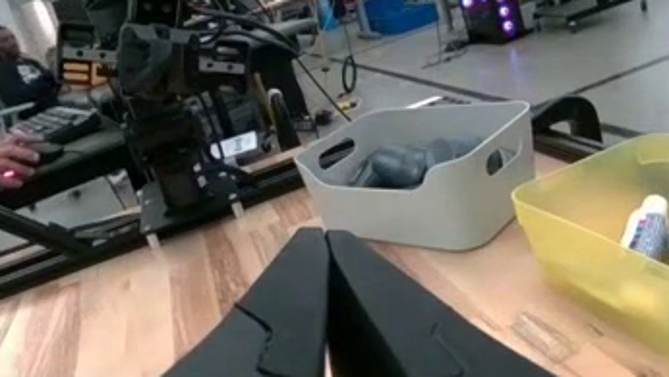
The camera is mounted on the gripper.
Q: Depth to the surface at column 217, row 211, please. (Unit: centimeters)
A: Roughly 75.8 centimeters from the viewpoint.
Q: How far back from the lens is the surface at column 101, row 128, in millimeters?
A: Depth: 1243 millimeters.
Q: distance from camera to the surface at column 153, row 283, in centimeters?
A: About 64.2 centimeters from the camera.
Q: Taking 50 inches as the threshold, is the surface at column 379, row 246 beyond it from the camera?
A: no
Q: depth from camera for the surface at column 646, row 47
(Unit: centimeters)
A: 398.4 centimeters.
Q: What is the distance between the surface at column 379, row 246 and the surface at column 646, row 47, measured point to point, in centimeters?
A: Estimated: 397.2 centimeters.
